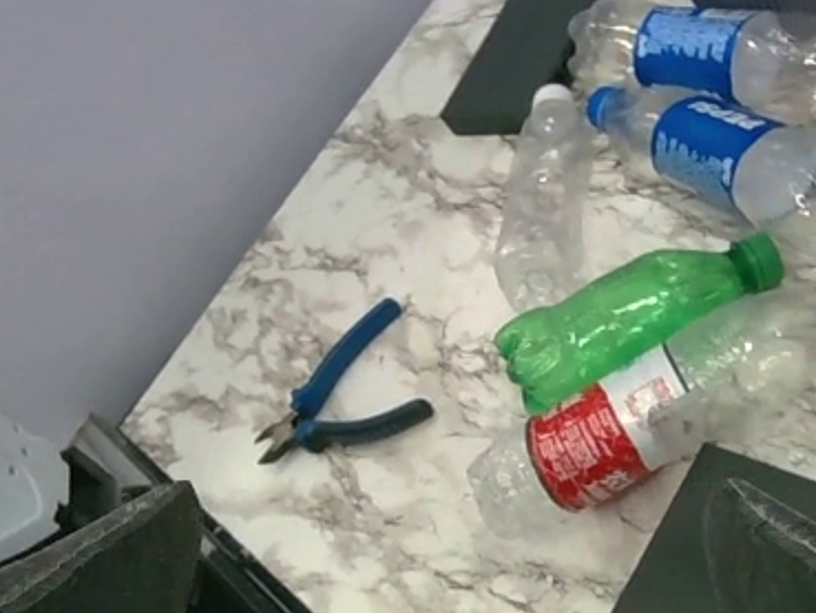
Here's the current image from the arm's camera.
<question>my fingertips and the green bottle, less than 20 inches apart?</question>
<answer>Yes.</answer>
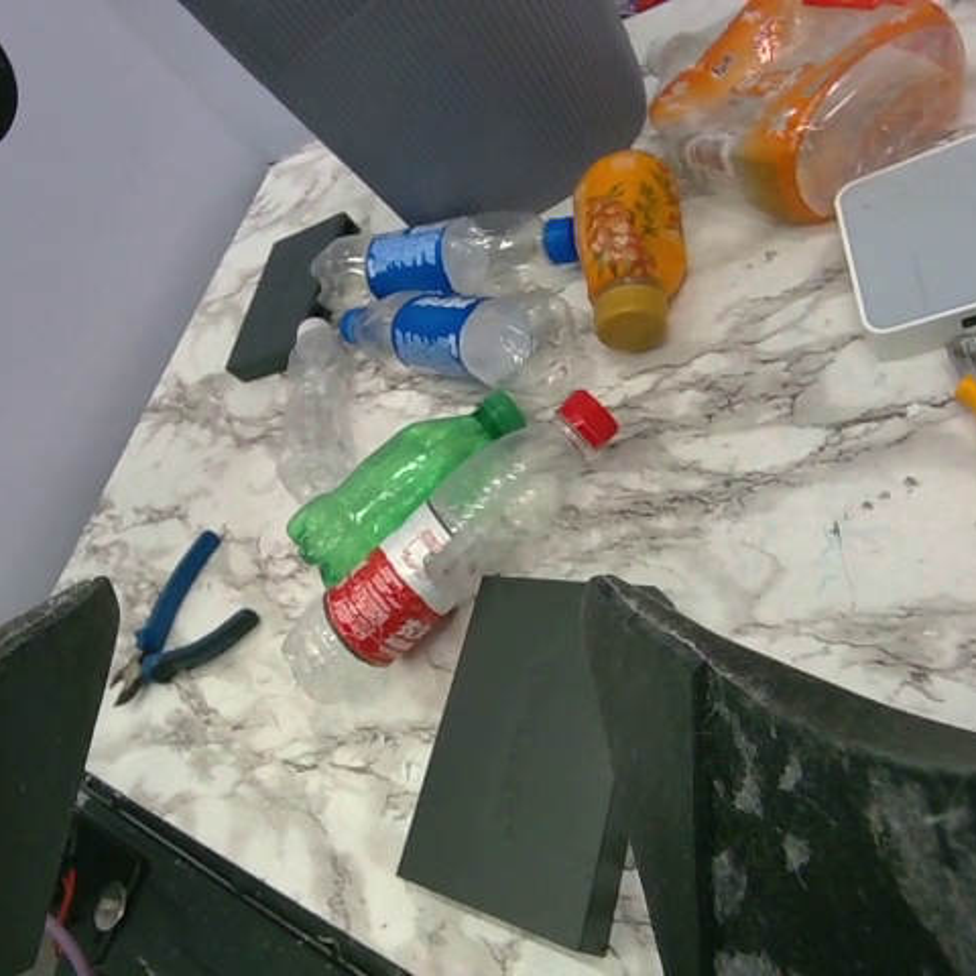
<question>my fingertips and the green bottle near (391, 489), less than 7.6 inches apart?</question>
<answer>No.</answer>
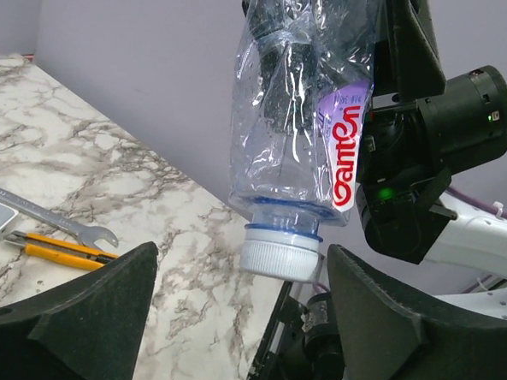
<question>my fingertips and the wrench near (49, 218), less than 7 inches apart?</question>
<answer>No.</answer>
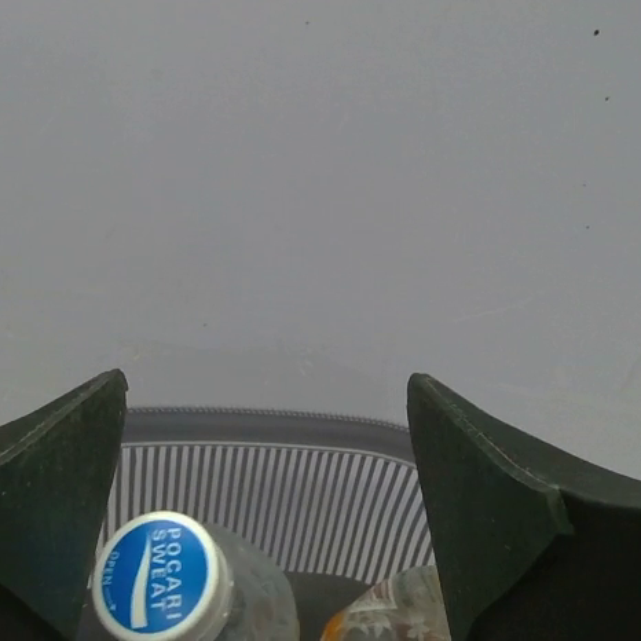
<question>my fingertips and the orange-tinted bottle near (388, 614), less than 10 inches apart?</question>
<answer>Yes.</answer>
